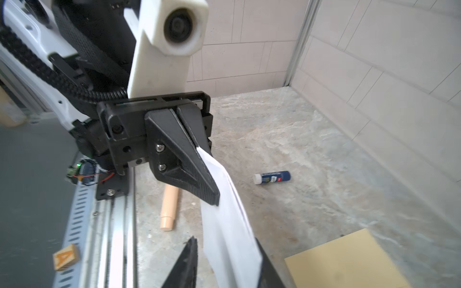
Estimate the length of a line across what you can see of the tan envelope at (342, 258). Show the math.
Physical size ~ 22.9 cm
Endpoints: (285, 258), (390, 258)
Apparent size = 390 - 285 = 105 px
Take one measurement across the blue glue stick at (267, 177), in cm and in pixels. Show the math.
Physical size ~ 10.0 cm
Endpoints: (255, 179), (290, 175)
Apparent size = sqrt((290 - 255)**2 + (179 - 175)**2) = 35 px
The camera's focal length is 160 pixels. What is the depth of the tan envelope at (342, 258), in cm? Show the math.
Depth = focal length * physical size / apparent size = 160 * 22.9 / 105 = 34.9 cm
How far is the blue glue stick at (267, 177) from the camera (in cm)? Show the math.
Depth = focal length * physical size / apparent size = 160 * 10.0 / 35 = 45.7 cm
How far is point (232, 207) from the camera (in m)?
0.096
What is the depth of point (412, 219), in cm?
40.4
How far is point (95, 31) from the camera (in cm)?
14.3
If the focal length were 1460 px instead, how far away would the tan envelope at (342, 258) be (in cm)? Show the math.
Depth = focal length * physical size / apparent size = 1460 * 22.9 / 105 = 318.4 cm
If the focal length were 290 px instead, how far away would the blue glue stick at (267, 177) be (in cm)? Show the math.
Depth = focal length * physical size / apparent size = 290 * 10.0 / 35 = 82.9 cm
